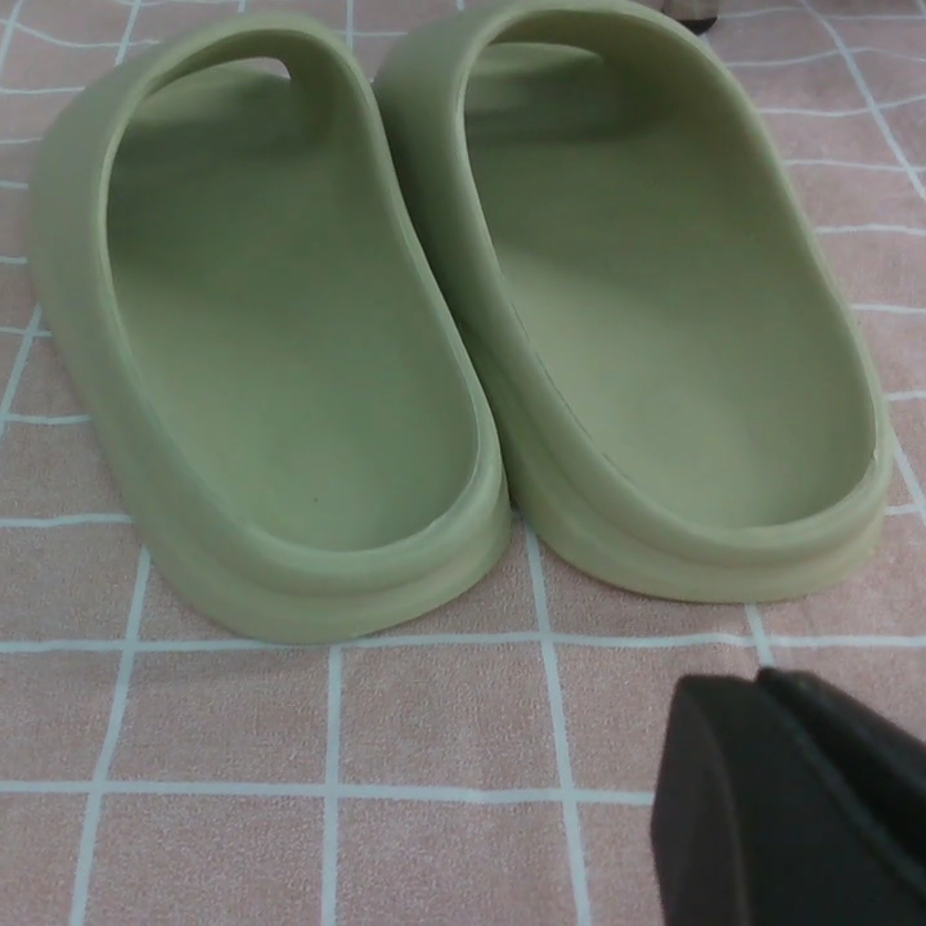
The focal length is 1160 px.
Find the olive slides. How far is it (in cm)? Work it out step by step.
Position in the image: (444, 320)
Endpoints: (59, 351), (827, 275)
Apparent span = √((827 − 59)² + (351 − 275)²) = 772 px
Actual span ≈ 20.1 cm
Depth = focal length × actual span ÷ apparent span = 1160 × 20.1 ÷ 772 = 30.2 cm
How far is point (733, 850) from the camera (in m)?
0.091
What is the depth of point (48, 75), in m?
0.484
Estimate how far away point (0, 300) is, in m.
0.371
